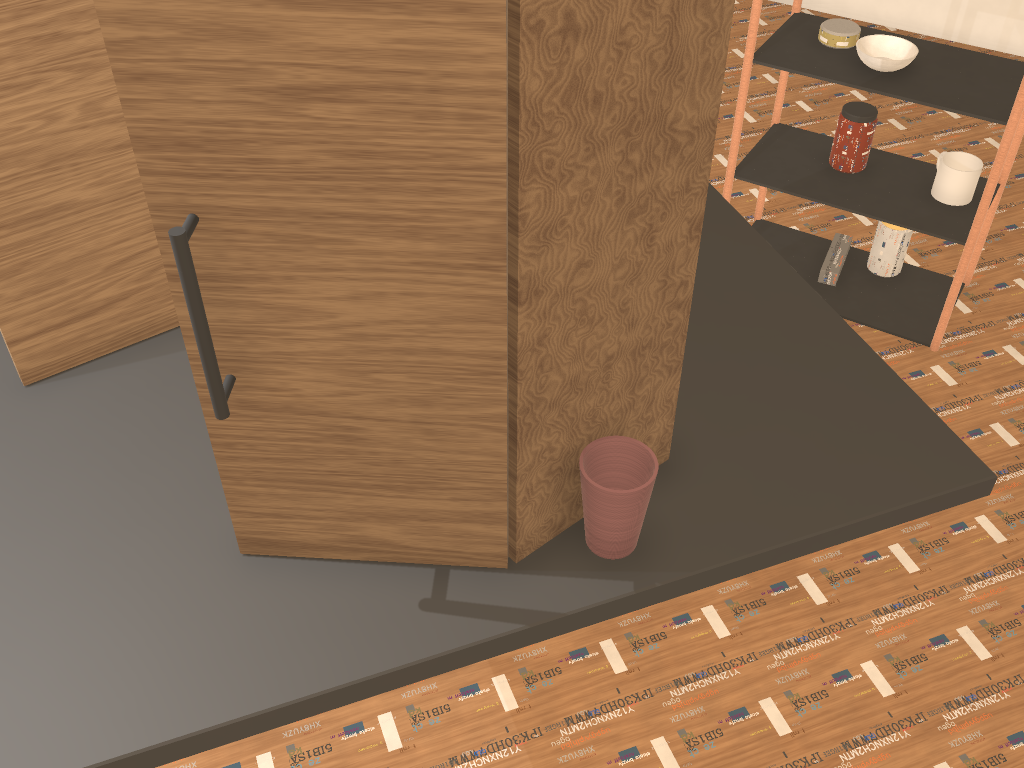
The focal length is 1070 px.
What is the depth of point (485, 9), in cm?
60.4
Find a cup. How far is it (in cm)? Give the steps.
Pixel: (611, 507)
Opposite edges: (618, 436), (618, 558)
Apparent span = 558 - 436 = 122 px
Real span ≈ 11.0 cm
Depth = focal length × real span / apparent span = 1070 × 11.0 / 122 = 96.5 cm
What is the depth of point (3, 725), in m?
0.831
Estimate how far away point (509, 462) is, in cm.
87.3
